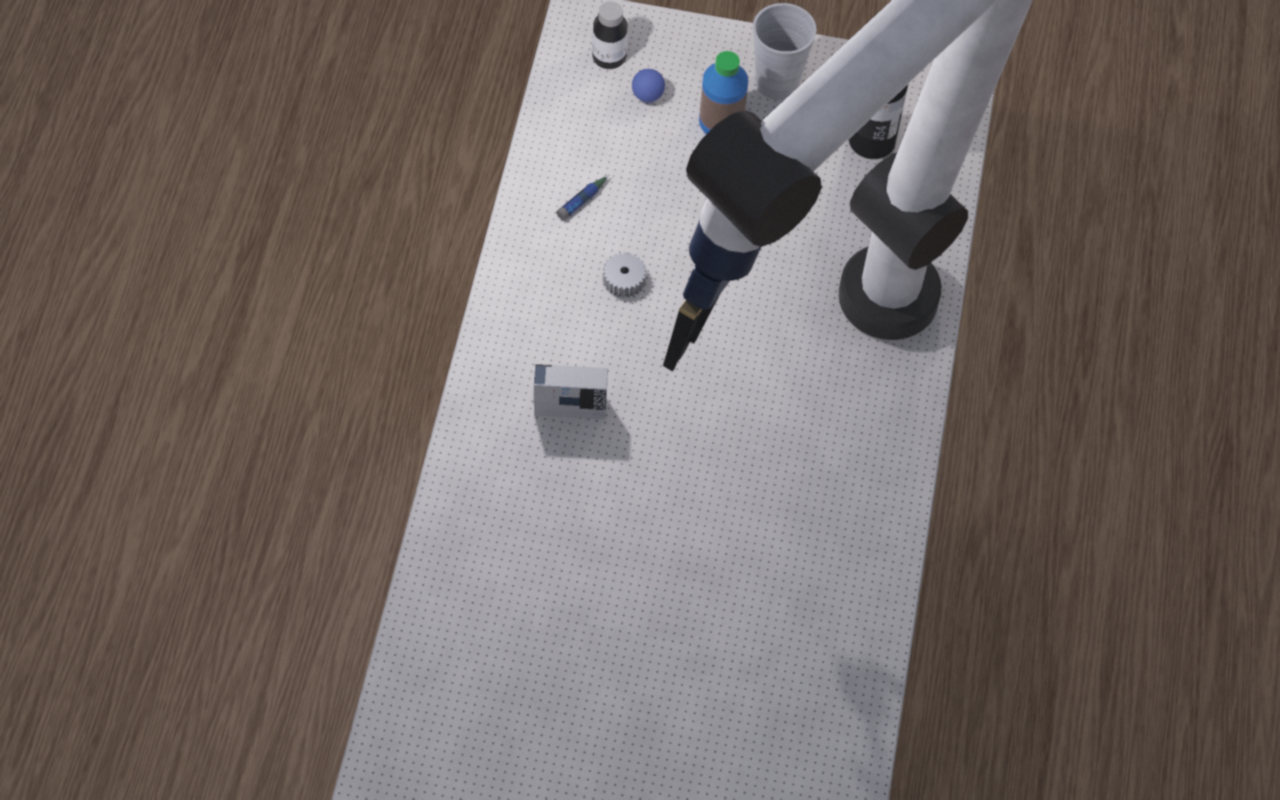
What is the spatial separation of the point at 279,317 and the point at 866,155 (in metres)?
1.029

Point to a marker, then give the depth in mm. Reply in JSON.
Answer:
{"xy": [580, 198], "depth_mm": 2906}

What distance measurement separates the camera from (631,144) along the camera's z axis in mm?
2968

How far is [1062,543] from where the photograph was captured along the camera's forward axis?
11.187 ft

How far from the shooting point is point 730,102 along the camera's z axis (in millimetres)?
2911

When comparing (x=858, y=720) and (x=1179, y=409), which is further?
(x=1179, y=409)

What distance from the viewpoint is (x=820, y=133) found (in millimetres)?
2319

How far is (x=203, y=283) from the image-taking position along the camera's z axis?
357.8 centimetres

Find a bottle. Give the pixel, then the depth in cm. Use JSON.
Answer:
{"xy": [722, 90], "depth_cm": 289.8}

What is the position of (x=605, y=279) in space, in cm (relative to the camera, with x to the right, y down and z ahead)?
(-4.1, -14.5, 284.9)

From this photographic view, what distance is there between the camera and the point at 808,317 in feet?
9.350

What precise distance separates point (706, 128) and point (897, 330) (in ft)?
1.226

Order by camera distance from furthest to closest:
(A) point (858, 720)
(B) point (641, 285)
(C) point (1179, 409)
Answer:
(C) point (1179, 409)
(B) point (641, 285)
(A) point (858, 720)

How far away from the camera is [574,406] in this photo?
9.010 feet

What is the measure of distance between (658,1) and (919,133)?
138.3 cm

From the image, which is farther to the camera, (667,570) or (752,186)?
(667,570)

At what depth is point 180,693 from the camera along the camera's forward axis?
3.248m

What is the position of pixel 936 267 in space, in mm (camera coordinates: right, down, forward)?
(362, -162, 2892)

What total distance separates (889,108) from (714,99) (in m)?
0.214
